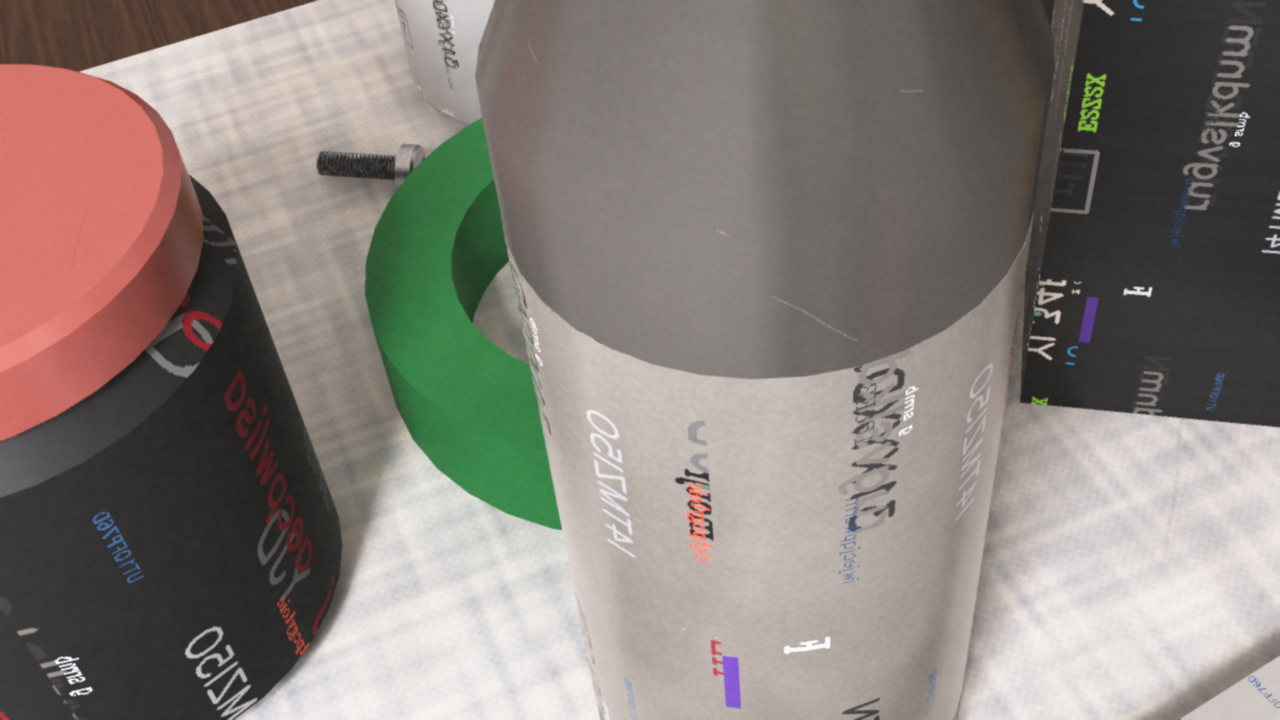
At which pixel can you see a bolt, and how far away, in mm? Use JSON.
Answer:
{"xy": [371, 164], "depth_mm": 356}

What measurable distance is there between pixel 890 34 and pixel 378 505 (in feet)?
0.61

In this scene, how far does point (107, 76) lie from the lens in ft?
1.32

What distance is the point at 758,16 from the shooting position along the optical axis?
0.442 ft

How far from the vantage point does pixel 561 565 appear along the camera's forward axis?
0.28 meters

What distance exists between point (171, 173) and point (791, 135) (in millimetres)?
114

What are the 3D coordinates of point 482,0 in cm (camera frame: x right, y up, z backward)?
(-3.5, 7.9, -33.8)

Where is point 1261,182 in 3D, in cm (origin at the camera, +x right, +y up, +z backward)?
(10.2, 2.9, -25.1)

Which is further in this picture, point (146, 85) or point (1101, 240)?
point (146, 85)

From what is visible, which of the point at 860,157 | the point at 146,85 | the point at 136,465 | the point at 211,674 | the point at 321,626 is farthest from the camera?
the point at 146,85

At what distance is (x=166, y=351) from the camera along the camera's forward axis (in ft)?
0.71

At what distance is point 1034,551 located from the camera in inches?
10.99

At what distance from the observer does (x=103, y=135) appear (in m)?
0.22

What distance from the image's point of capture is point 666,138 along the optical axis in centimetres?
14.1

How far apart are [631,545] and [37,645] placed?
100mm

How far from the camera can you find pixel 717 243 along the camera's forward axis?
0.14 meters

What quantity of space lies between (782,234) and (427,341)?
0.16 meters

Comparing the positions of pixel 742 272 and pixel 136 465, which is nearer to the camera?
pixel 742 272
